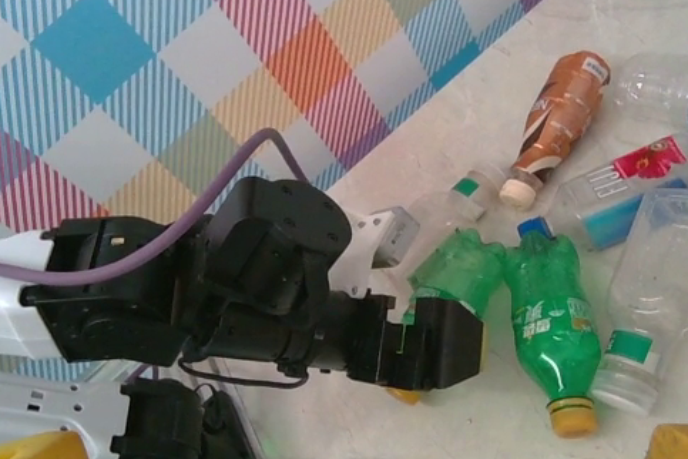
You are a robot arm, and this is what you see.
**in the image, relative to the pale plastic bottle at (678, 245), is the green bottle at (557, 345) left or right?**
left

**In the wrist camera image, which vertical direction is the green bottle at (557, 345) from the pale plastic bottle at (678, 245)? Reply with down or up.**
down

**Quick one: the green bottle at (557, 345) wider than 4 inches?**
nope

